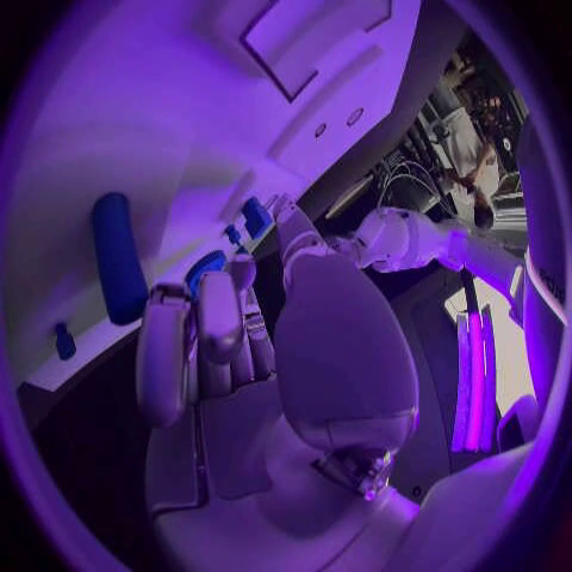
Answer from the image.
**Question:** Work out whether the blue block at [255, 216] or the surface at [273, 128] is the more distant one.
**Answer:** the blue block at [255, 216]

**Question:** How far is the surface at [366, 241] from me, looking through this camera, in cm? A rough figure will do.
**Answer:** approx. 26 centimeters

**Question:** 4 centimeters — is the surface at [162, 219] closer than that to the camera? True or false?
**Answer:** false

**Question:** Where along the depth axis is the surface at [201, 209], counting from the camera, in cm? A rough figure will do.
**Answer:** approx. 11 centimeters

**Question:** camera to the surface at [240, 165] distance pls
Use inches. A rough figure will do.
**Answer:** approx. 4 inches

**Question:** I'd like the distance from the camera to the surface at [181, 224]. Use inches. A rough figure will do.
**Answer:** approx. 4 inches

